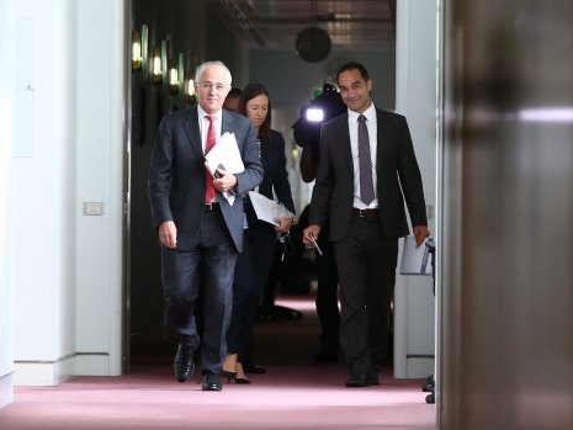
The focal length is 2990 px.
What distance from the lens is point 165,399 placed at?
1443cm

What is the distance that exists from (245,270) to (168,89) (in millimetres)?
10739

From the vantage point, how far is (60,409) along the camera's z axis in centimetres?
1326

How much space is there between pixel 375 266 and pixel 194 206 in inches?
45.4

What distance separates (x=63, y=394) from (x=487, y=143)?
865cm

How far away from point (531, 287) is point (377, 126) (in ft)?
36.0

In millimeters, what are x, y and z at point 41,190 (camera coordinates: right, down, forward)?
(-1328, -133, 16214)

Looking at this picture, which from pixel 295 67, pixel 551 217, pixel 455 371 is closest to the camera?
pixel 551 217

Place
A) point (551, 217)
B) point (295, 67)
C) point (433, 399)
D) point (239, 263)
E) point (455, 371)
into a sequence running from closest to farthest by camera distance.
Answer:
point (551, 217) → point (455, 371) → point (433, 399) → point (239, 263) → point (295, 67)

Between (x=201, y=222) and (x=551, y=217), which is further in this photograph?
(x=201, y=222)

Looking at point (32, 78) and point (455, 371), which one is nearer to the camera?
point (455, 371)

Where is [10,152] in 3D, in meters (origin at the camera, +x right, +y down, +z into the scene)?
(-1.23, -0.28, 13.37)

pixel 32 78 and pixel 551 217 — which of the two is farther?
pixel 32 78

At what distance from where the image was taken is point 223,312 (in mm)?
15140

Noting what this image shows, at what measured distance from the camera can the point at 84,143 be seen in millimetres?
17199

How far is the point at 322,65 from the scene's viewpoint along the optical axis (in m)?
46.4

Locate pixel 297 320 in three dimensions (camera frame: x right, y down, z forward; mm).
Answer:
(114, 1094, 30907)

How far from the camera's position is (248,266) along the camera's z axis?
16640 millimetres

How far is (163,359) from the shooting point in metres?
20.6

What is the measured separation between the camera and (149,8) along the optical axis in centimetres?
2464

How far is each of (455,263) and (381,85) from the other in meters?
35.2

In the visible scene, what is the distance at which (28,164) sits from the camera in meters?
16.2

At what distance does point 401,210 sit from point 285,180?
1746 mm
